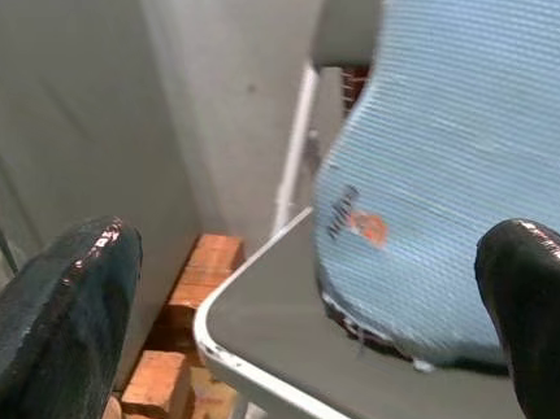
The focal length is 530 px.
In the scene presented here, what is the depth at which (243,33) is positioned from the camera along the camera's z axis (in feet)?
2.731

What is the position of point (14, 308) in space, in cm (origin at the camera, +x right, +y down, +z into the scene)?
(-3.4, 1.3, 6.5)

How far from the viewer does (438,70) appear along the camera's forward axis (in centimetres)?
49.1

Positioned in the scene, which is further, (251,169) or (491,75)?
(251,169)

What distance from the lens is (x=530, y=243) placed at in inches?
3.44

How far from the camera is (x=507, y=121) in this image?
0.460 metres

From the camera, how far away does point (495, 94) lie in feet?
1.525

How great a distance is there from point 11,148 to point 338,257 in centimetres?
35.0

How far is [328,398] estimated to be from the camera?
0.475 meters

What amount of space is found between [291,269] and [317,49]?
27.3 cm

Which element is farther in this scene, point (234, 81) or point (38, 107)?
point (234, 81)

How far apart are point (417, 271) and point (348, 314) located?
0.080 m

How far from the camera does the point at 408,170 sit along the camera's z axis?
499 mm

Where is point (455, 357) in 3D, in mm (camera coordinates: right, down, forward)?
(154, 131, 468)

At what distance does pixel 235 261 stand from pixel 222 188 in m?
0.142

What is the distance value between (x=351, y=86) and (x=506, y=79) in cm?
36.9

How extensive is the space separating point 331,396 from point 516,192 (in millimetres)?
240

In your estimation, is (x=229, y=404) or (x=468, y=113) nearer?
(x=468, y=113)

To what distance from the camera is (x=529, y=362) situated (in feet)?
0.279

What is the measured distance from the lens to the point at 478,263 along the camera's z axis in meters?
0.105

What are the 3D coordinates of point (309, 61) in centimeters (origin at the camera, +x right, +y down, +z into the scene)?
(3.7, -18.9, 67.6)
